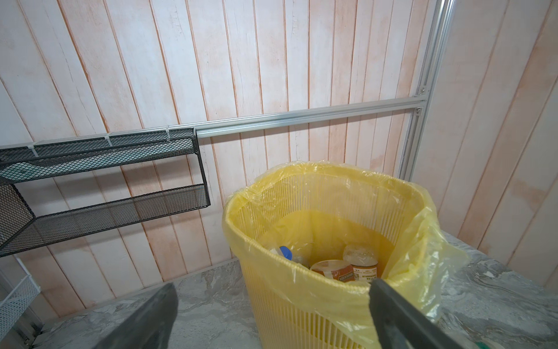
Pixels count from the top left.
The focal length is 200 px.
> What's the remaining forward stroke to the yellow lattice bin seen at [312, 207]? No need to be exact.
288 millimeters.
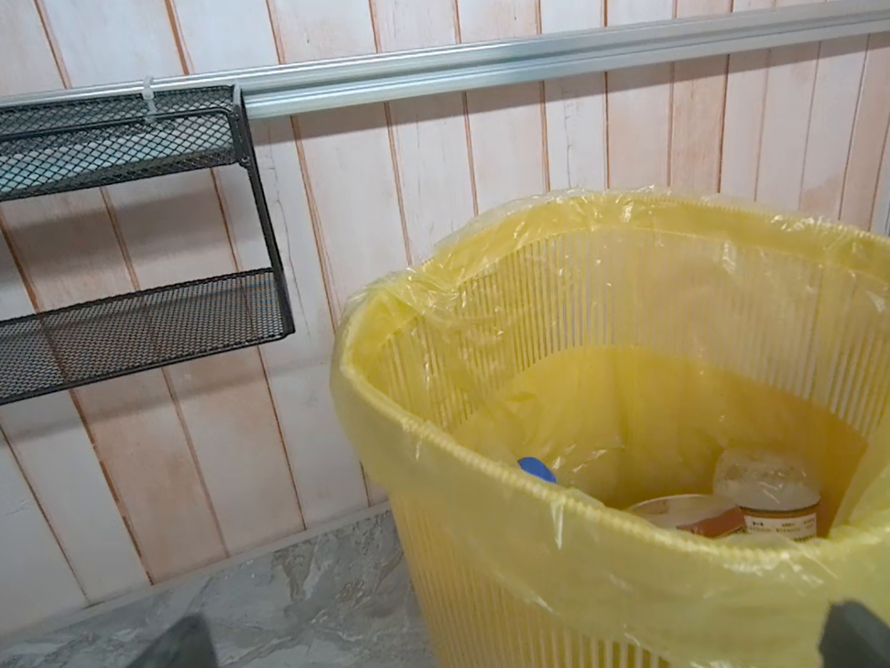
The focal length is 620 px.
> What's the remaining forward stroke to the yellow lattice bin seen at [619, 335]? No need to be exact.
302 millimeters.
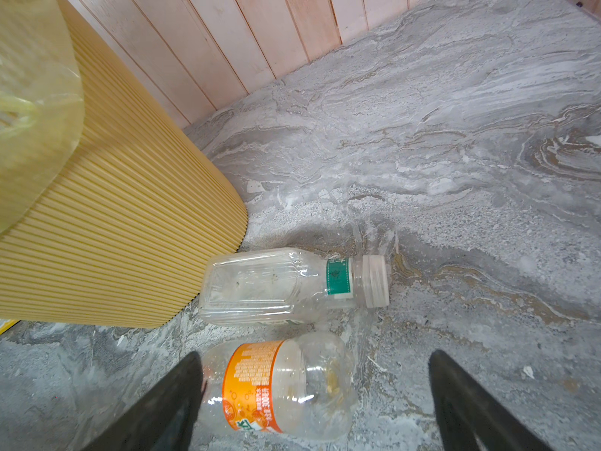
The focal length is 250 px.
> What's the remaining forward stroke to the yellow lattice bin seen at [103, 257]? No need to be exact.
112 millimeters.
